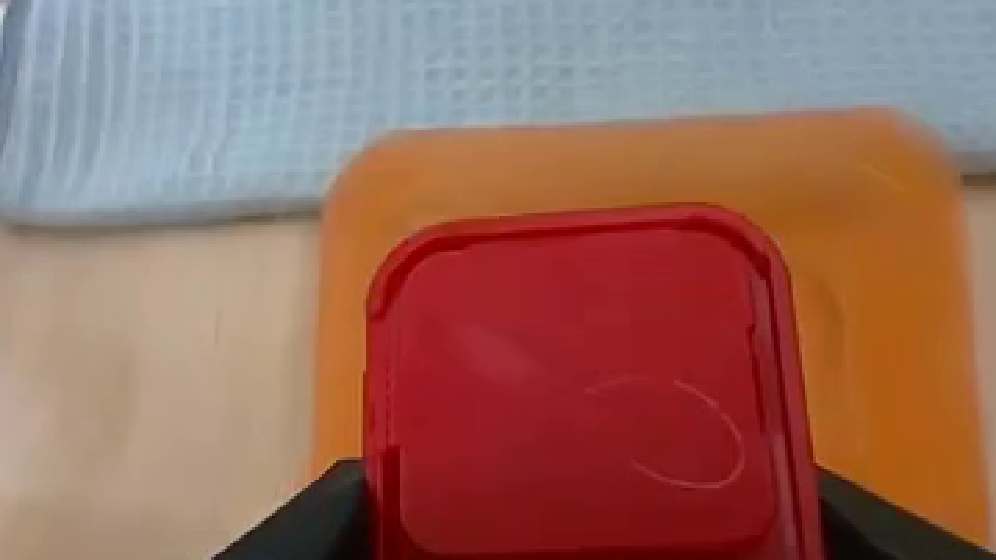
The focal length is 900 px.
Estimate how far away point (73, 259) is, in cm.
27.1
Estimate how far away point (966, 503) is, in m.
0.169
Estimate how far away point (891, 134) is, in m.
0.180
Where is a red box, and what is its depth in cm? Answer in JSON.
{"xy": [586, 489], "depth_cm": 8.8}
